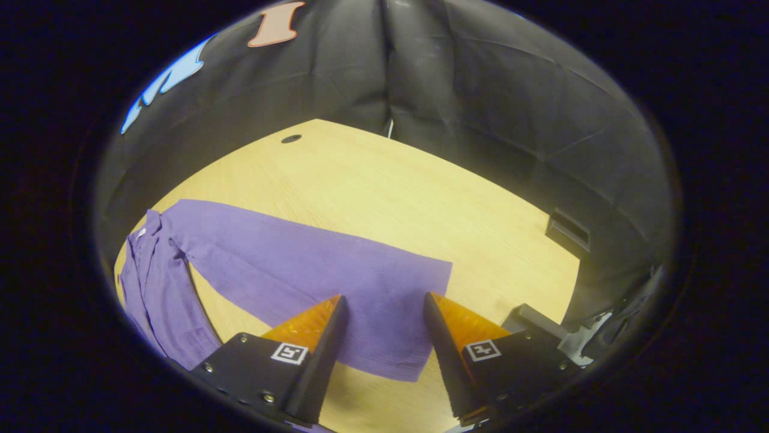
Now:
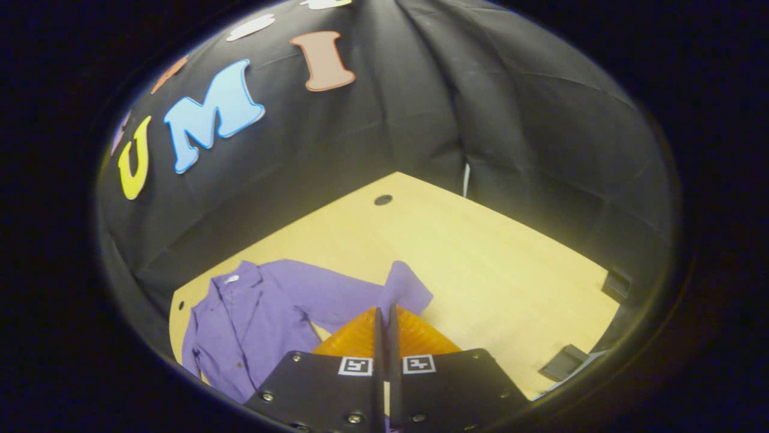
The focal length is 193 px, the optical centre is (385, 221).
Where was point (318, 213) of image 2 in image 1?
[226, 161]
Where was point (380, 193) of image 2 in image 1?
[291, 134]
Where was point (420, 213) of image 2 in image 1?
[319, 149]
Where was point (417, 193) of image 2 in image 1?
[324, 135]
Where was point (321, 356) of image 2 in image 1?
on the gripper
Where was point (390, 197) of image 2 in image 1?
[299, 136]
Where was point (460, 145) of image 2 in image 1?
[385, 96]
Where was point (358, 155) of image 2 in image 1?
[277, 102]
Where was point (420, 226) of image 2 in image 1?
[314, 159]
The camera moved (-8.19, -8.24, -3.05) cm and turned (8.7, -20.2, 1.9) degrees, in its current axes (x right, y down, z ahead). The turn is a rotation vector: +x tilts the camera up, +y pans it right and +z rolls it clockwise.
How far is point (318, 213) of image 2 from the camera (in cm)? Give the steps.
Match in image 1: (226, 161)
Lens distortion: too large to triangulate
Depth by eye ≈ 55.9 cm
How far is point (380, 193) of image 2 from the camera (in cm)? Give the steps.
Match in image 1: (291, 134)
Lens distortion: too large to triangulate
Depth by eye ≈ 55.4 cm
